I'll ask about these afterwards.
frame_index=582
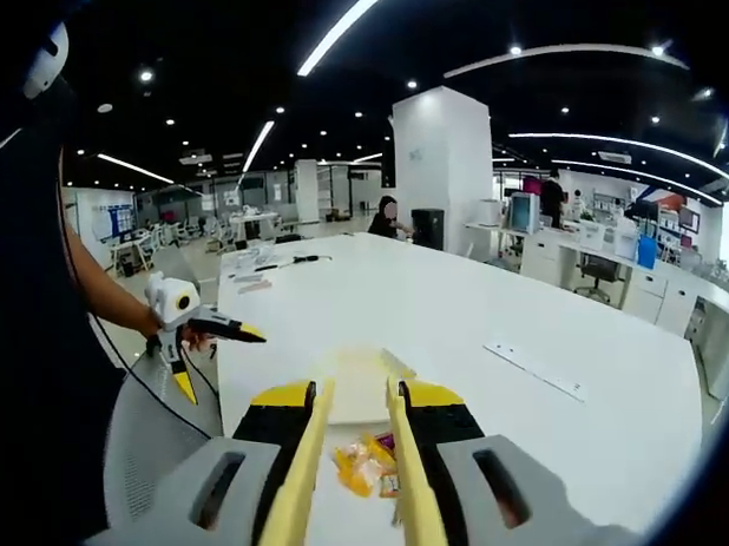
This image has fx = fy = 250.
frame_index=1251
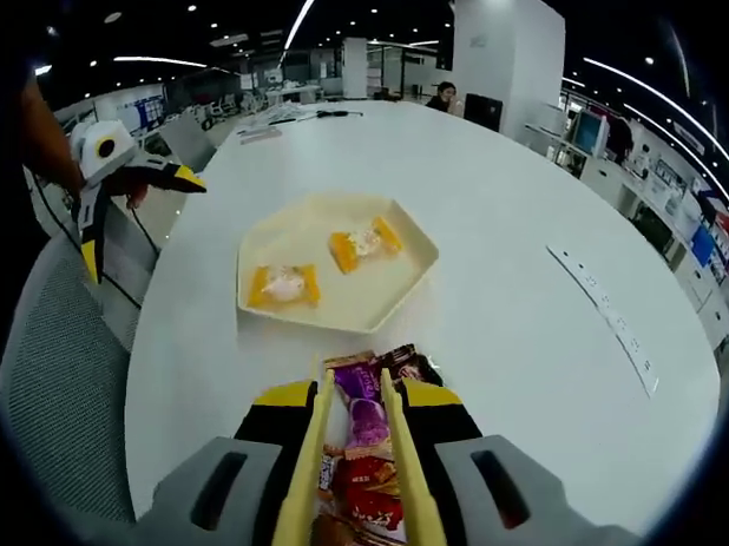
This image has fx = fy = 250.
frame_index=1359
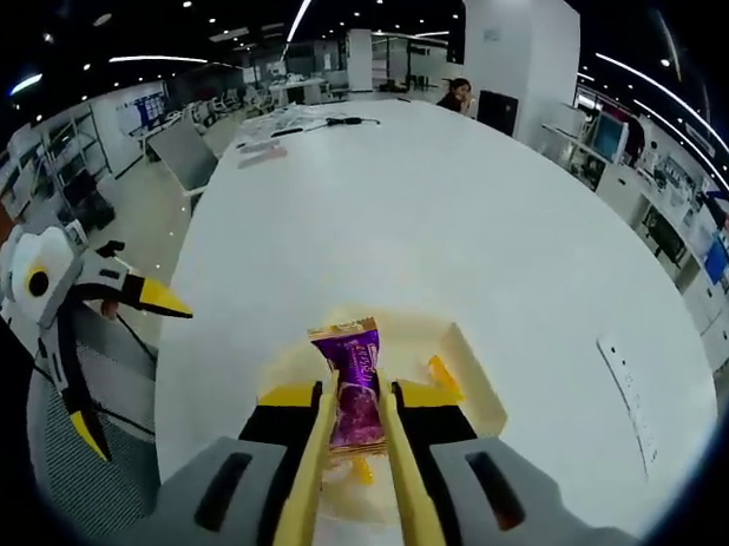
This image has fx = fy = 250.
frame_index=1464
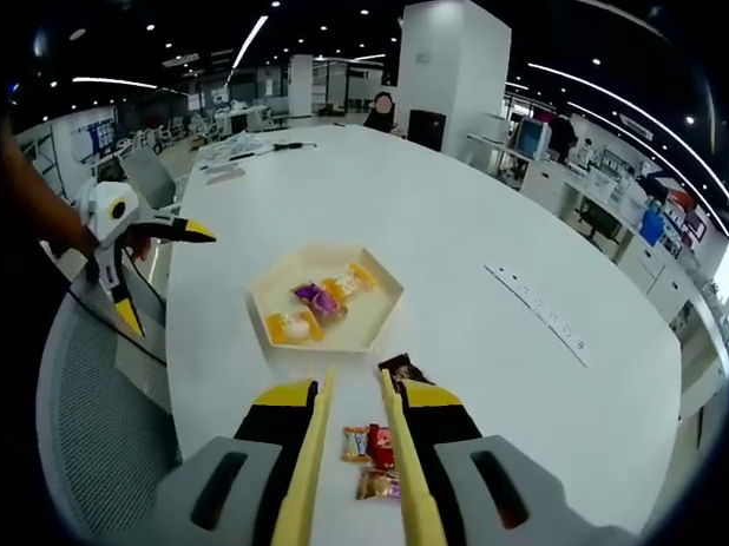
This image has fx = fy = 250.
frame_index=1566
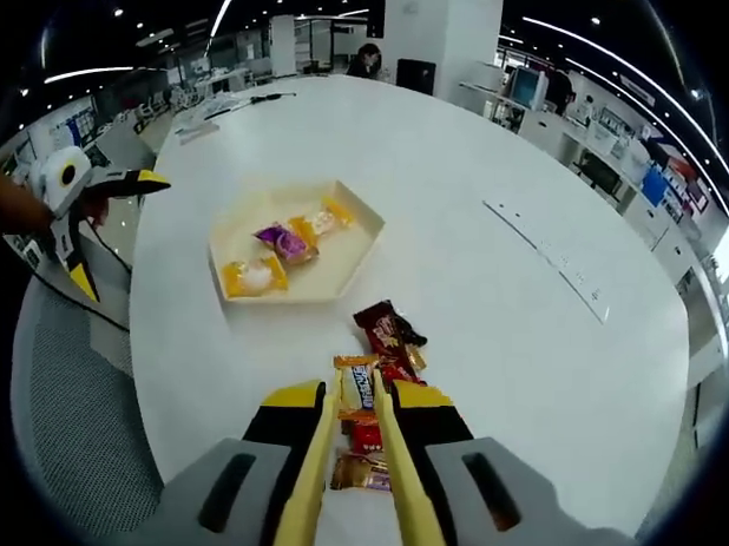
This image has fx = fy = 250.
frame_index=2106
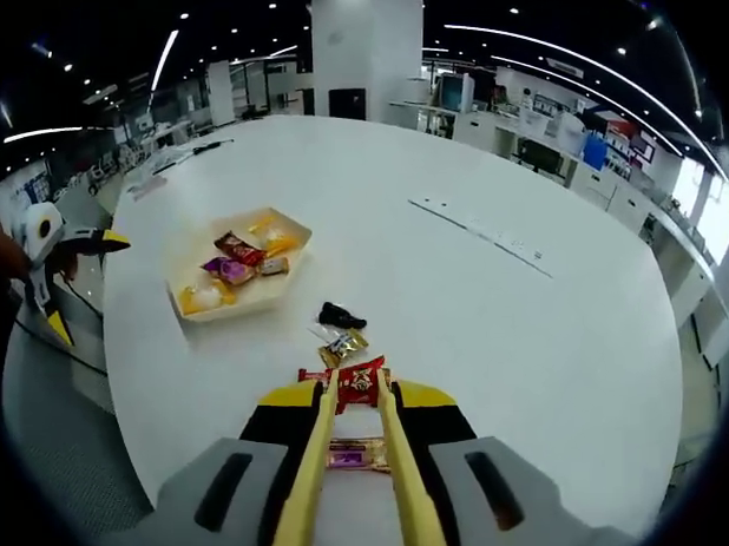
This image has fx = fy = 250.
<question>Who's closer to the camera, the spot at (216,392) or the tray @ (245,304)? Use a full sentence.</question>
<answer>Between the spot at (216,392) and the tray @ (245,304), the lens is nearest to the spot at (216,392).</answer>
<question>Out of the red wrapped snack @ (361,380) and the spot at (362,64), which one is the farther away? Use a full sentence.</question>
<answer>Comparing the spot at (362,64) and the red wrapped snack @ (361,380), the more distant object is the spot at (362,64).</answer>
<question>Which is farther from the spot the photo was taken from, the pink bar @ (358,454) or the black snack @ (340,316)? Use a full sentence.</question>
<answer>From the camera's viewpoint, the farther of the pink bar @ (358,454) and the black snack @ (340,316) is the black snack.</answer>
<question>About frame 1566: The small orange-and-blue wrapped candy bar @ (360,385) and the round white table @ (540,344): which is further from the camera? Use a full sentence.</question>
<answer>Of the small orange-and-blue wrapped candy bar @ (360,385) and the round white table @ (540,344), the more remote from the camera is the round white table.</answer>
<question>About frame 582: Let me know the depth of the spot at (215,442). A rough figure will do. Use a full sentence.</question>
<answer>In camera coordinates, the spot at (215,442) has a depth of 5 cm.</answer>
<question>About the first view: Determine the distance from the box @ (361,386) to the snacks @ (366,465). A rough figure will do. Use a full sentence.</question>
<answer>Going straight from the box @ (361,386) to the snacks @ (366,465) covers 19 cm.</answer>
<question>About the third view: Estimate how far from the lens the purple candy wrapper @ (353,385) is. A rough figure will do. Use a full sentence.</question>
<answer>Looking through the camera, the purple candy wrapper @ (353,385) is about 12 cm away.</answer>
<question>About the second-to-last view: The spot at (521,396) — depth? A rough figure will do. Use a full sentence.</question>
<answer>Seen from the camera, the spot at (521,396) lies at a depth of 20 cm.</answer>
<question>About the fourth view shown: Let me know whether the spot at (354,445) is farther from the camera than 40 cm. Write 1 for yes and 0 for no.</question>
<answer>0</answer>
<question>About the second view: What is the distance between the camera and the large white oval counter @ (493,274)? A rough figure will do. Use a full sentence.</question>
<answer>The distance from the camera to the large white oval counter @ (493,274) comes out to 27 cm.</answer>
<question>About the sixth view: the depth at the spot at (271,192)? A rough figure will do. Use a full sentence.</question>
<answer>From the lens, the spot at (271,192) is about 49 cm away.</answer>
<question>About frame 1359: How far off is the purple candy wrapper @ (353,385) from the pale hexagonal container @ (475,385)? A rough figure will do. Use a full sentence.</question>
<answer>The distance separating the pale hexagonal container @ (475,385) and the purple candy wrapper @ (353,385) is roughly 14 cm.</answer>
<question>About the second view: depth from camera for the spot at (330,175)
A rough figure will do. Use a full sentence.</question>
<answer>The distance from the camera to the spot at (330,175) comes out to 45 cm.</answer>
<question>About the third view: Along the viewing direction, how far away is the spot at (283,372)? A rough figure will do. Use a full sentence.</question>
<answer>The scene depth at the spot at (283,372) is 21 cm.</answer>
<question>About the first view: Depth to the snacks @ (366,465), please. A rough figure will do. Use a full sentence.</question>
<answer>From where the picture was taken, the snacks @ (366,465) are about 26 cm away.</answer>
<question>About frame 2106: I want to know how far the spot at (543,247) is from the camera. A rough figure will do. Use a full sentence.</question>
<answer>The distance between the lens and the spot at (543,247) is 37 cm.</answer>
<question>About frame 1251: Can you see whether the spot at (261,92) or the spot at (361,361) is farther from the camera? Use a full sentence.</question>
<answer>Between the spot at (261,92) and the spot at (361,361), the more distant from the lens is the spot at (261,92).</answer>
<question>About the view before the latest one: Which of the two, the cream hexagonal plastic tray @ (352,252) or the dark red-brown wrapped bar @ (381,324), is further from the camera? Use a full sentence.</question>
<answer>Measured from the camera, the farther of the cream hexagonal plastic tray @ (352,252) and the dark red-brown wrapped bar @ (381,324) is the cream hexagonal plastic tray.</answer>
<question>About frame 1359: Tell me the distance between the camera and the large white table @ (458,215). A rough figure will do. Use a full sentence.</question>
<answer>In camera coordinates, the large white table @ (458,215) has a depth of 41 cm.</answer>
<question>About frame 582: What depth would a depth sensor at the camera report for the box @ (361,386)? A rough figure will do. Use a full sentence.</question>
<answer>The box @ (361,386) sits 44 cm from the camera.</answer>
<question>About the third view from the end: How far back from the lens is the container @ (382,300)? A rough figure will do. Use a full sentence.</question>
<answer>The container @ (382,300) lies at roughly 37 cm from the camera.</answer>
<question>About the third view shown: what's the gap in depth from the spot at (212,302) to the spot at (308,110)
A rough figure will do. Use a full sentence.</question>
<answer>Relative to the spot at (212,302), the spot at (308,110) is further back by 73 cm.</answer>
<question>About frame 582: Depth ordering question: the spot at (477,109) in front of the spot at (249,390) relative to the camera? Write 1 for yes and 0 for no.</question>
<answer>0</answer>
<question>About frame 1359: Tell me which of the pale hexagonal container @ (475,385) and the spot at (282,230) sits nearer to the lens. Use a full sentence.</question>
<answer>The nearer to the camera, of the pale hexagonal container @ (475,385) and the spot at (282,230), is the pale hexagonal container @ (475,385).</answer>
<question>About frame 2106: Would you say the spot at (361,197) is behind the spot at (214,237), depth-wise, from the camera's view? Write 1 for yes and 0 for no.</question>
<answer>1</answer>
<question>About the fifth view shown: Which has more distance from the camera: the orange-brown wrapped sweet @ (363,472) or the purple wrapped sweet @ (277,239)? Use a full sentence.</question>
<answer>For the purple wrapped sweet @ (277,239) versus the orange-brown wrapped sweet @ (363,472), the deeper object is the purple wrapped sweet.</answer>
